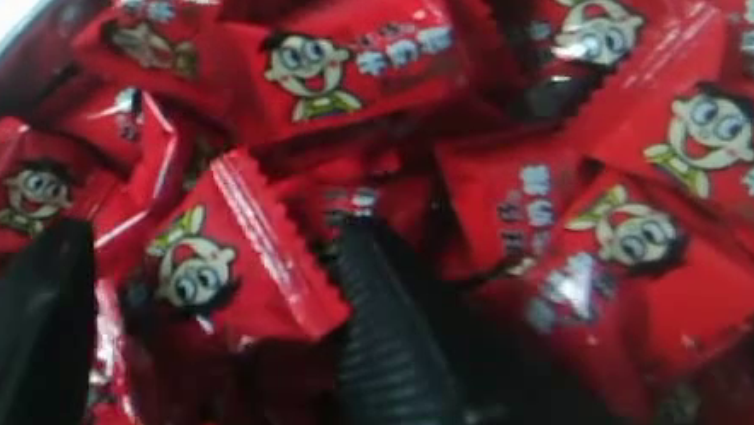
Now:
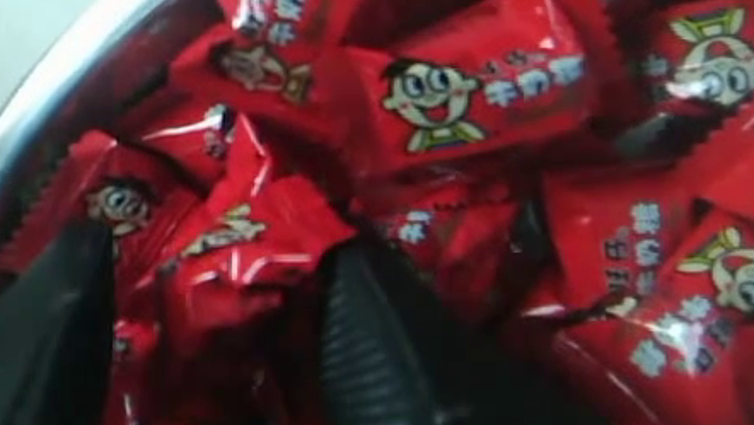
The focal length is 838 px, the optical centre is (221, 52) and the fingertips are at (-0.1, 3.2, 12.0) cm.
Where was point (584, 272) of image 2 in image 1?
[481, 235]
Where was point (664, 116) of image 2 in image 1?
[548, 79]
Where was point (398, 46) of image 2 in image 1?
[281, 21]
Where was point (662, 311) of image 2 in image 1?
[550, 269]
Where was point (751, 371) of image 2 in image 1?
[637, 322]
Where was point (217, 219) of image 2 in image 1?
[139, 199]
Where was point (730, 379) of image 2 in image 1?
[616, 331]
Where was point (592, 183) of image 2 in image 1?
[482, 148]
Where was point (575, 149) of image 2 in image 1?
[465, 115]
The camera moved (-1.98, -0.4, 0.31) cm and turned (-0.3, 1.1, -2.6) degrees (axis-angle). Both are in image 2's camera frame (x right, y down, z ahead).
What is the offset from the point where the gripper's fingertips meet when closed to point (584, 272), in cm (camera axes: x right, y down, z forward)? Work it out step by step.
In image 1: (481, 235)
Lens distortion: small
Corrected for the turn = (481, 235) rotated by (0.3, -1.1, 2.6) degrees = (455, 241)
Parallax in x = 455 − 584 = -129 px
Pixels from centre = 455 − 221 = 234 px
Depth = (focal length × move right − pixels from centre × move ahead) ÷ parallax = (838 × (-1.98) − 234 × 0.31) ÷ (-129) = (-1659.24 − 72.54) ÷ (-129) = -1731.78 ÷ (-129) = 13.4 cm
Right of the camera = (x − centre x) × depth ÷ focal length = (584 − 221) × 13.4 ÷ 838 = 5.8 cm
Down from the camera = (y − centre y) × depth ÷ focal length = (272 − 52) × 13.4 ÷ 838 = 3.5 cm
From the fingertips = (right, down, depth) − fingertips = (5.8, 3.5, 13.4) − (-0.1, 3.2, 12.0) = (5.9, 0.3, 1.4) cm
Between the fingers? no
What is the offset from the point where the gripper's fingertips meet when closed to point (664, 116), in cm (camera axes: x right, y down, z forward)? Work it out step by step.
In image 1: (548, 79)
Lens distortion: small
Corrected for the turn = (548, 79) rotated by (0.3, -1.1, 2.6) degrees = (528, 89)
Parallax in x = 528 − 664 = -136 px
Pixels from centre = 528 − 221 = 307 px
Depth = (focal length × move right − pixels from centre × move ahead) ÷ parallax = (838 × (-1.98) − 307 × 0.31) ÷ (-136) = (-1659.24 − 95.17) ÷ (-136) = -1754.41 ÷ (-136) = 12.9 cm
Right of the camera = (x − centre x) × depth ÷ focal length = (664 − 221) × 12.9 ÷ 838 = 6.8 cm
Down from the camera = (y − centre y) × depth ÷ focal length = (116 − 52) × 12.9 ÷ 838 = 1.0 cm
From the fingertips = (right, down, depth) − fingertips = (6.8, 1.0, 12.9) − (-0.1, 3.2, 12.0) = (6.9, -2.2, 0.9) cm
Between the fingers? no
